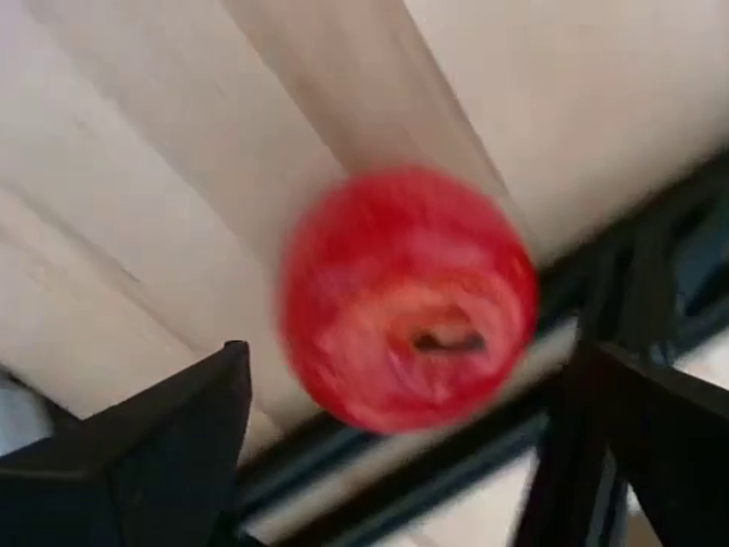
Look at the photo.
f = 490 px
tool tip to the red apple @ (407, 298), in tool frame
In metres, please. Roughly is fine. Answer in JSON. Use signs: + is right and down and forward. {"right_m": 0.00, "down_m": 0.00, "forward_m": 0.03}
